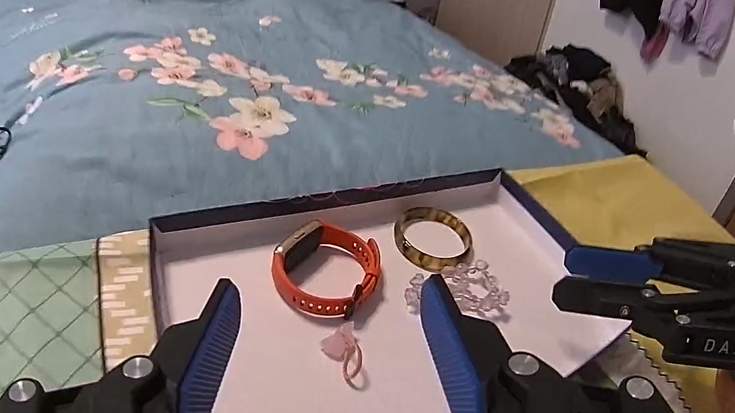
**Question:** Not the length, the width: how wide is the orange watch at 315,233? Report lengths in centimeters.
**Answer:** 6.5 centimeters

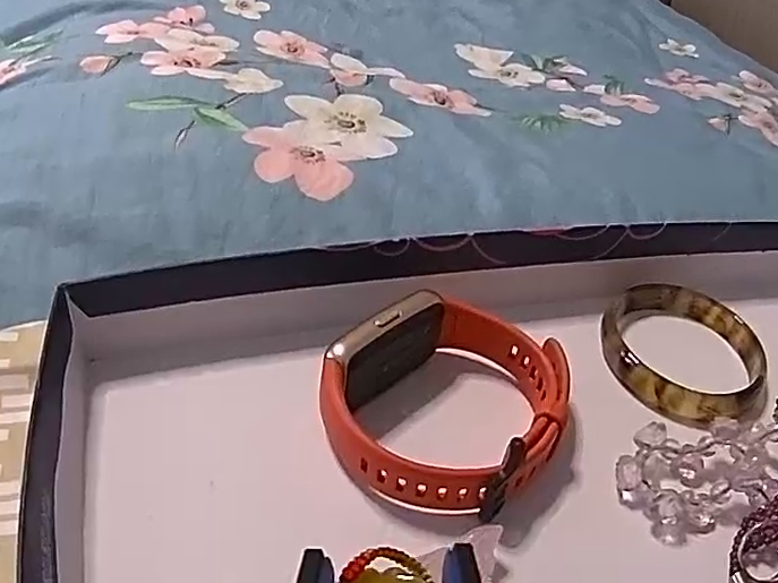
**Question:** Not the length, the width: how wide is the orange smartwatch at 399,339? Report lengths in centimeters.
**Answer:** 6.4 centimeters

